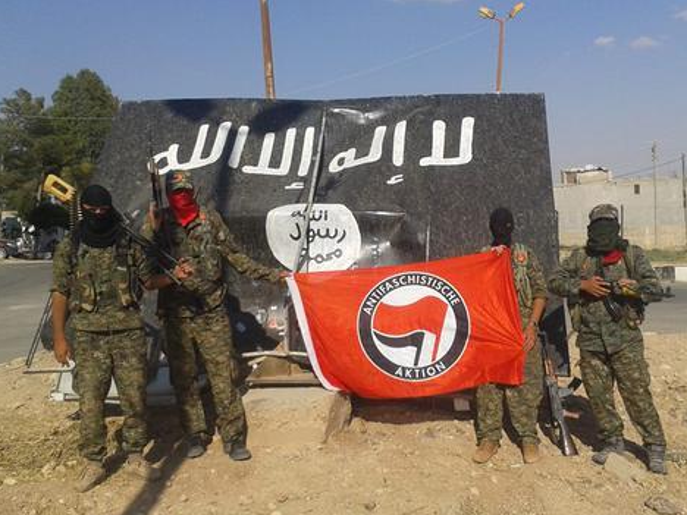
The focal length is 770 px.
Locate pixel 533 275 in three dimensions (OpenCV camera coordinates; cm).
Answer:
(125, 12, 504)

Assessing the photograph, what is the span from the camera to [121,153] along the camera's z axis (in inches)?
259

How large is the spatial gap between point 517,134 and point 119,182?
3302mm

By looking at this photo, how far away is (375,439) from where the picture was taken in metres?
5.08

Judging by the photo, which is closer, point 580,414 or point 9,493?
point 9,493

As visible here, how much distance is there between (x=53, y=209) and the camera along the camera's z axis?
5.19 m

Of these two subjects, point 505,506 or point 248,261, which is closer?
point 505,506

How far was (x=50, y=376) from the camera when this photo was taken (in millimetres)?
7795

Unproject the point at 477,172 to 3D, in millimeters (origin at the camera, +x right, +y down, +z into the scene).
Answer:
(1073, -680, 6146)

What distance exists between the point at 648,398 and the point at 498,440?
1008mm

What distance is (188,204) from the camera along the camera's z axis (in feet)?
16.5

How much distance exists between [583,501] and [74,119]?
45237 mm

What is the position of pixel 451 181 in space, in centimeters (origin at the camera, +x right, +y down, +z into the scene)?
(86, -61, 616)

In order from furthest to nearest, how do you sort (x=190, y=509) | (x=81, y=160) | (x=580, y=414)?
(x=81, y=160)
(x=580, y=414)
(x=190, y=509)

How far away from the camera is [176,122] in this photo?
6.67 m

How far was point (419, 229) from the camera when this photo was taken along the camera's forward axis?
6.10 m

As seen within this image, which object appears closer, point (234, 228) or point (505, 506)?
point (505, 506)

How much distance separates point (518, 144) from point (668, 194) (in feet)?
152

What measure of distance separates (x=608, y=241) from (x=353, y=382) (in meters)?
1.92

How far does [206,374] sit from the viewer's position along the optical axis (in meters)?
5.36

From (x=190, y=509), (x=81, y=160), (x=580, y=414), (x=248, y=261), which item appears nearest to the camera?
(x=190, y=509)

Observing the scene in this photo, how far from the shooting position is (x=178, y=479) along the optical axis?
15.5 feet

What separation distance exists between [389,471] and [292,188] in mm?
2633
